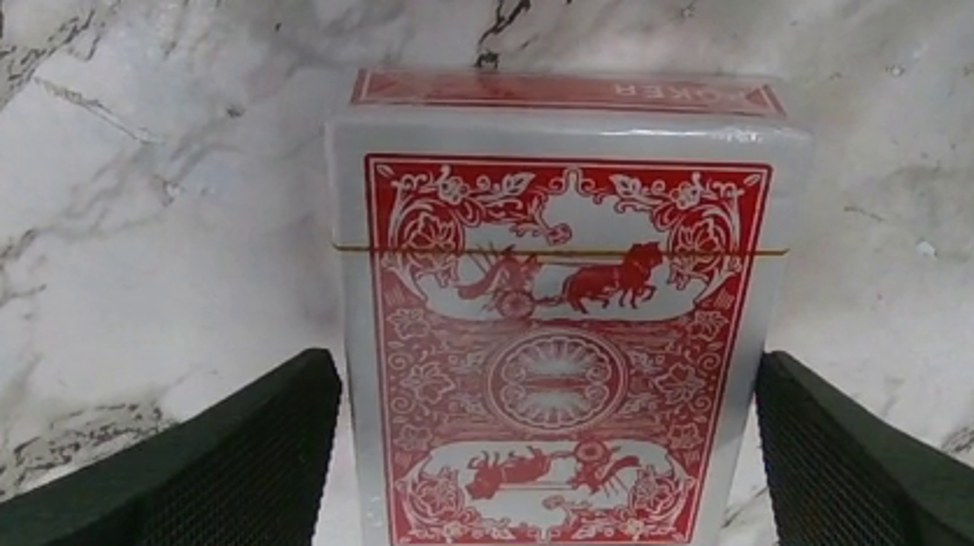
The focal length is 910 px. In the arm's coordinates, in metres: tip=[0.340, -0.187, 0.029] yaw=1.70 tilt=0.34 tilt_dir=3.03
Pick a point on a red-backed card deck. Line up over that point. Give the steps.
Red-backed card deck: at (559, 317)
Where the gripper would land: (545, 372)
Offset right in the image ≈ 0.002 m
Offset up in the image ≈ 0.016 m
Image right, in the arm's axes = (cos(yaw), sin(yaw)) = (cos(1.70), sin(1.70)) = (-0.129, 0.992)
Image up, in the arm's axes = (-sin(yaw), cos(yaw)) = (-0.992, -0.129)
Move = offset right × image right + offset up × image up = 0.002 × (-0.129, 0.992) + 0.016 × (-0.992, -0.129) = (-0.016, 0.000) m
Goal = tip + move = (0.340, -0.187) + (-0.016, 0.000) = (0.324, -0.187) m
Length of the move = √((-0.016)² + 0.000²) = 0.016 m
Already lined up (within 0.02 m)? 0.016 < 0.02, so yes
